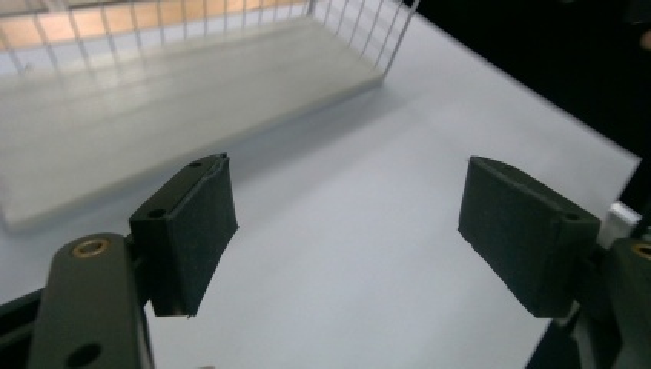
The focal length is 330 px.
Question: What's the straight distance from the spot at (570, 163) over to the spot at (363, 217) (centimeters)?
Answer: about 31.6 centimetres

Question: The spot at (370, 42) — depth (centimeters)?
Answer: about 49.6 centimetres

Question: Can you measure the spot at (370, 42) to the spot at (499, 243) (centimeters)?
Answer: about 46.5 centimetres

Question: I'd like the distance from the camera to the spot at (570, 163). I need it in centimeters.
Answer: about 42.8 centimetres

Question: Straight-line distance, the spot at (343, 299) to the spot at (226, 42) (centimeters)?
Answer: about 31.5 centimetres

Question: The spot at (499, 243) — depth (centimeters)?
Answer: about 9.1 centimetres

